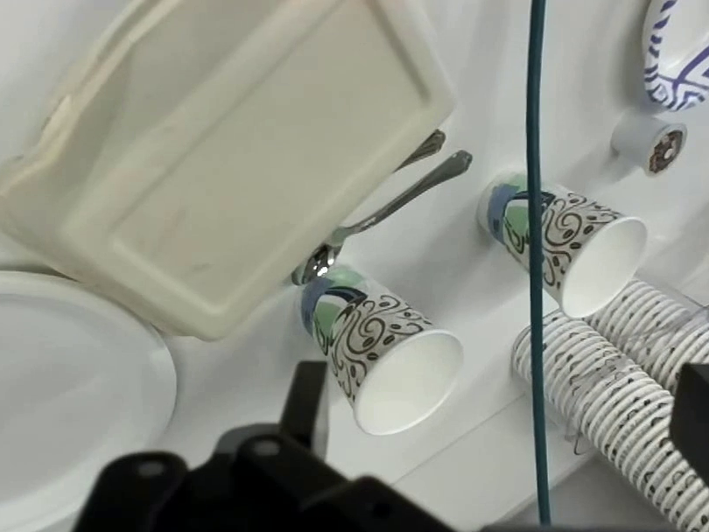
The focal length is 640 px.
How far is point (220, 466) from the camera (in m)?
0.116
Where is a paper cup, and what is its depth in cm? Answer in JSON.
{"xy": [395, 357], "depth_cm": 39.5}
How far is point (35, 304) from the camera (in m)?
0.360
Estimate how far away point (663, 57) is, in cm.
52.6
